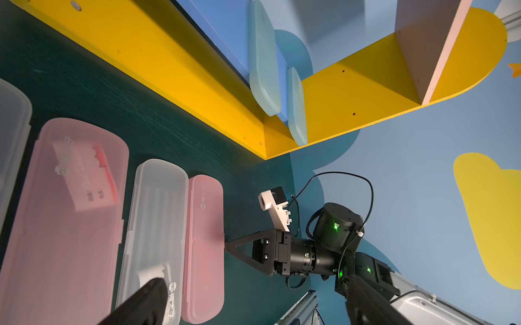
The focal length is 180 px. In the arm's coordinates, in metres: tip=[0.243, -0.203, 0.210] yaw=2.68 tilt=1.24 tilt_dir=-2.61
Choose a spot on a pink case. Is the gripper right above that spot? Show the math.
Pink case: pixel (58, 267)
Spot straight below the gripper: (102, 276)
Offset right in the image ~ -0.036 m
Offset up in the image ~ 0.007 m
Image right, in the arm's axes = (cos(yaw), sin(yaw)) = (cos(2.68), sin(2.68)) = (-0.895, 0.445)
Image up, in the arm's axes = (-sin(yaw), cos(yaw)) = (-0.445, -0.895)
Move = offset right * image right + offset up * image up = -0.036 * (-0.895, 0.445) + 0.007 * (-0.445, -0.895) = (0.029, -0.022) m
Target = tip + move = (0.243, -0.203) + (0.029, -0.022) = (0.272, -0.225) m
Length of the move = sqrt(0.029**2 + (-0.022)**2) = 0.036 m
Lined up (within 0.02 m)? 0.036 >= 0.02, so no
